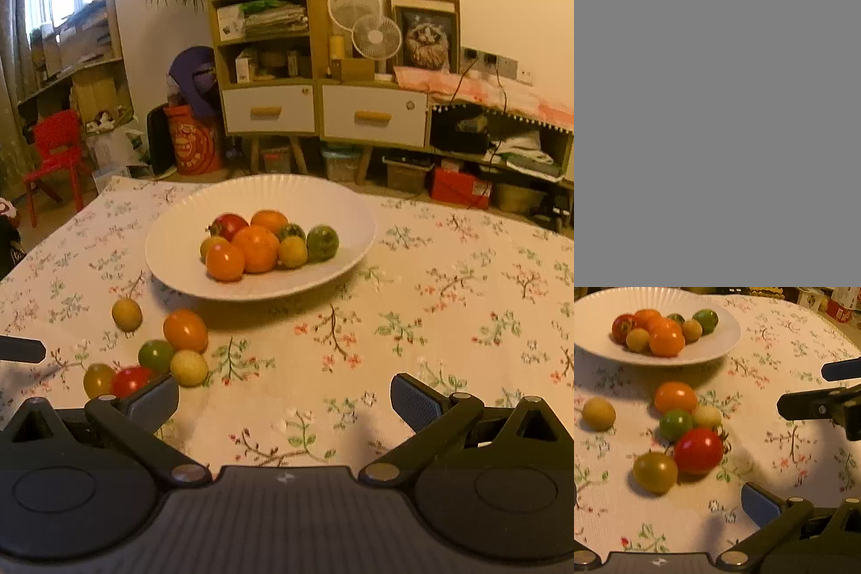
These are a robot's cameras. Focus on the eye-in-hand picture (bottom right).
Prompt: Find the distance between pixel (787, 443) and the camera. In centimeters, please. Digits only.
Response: 24

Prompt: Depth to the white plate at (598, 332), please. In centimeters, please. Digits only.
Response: 26

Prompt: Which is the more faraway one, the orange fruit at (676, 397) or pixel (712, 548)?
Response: orange fruit at (676, 397)

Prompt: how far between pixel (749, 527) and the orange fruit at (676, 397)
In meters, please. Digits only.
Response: 0.12

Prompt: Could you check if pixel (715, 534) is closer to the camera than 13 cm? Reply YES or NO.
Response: NO

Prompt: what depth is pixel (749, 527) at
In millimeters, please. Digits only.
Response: 179

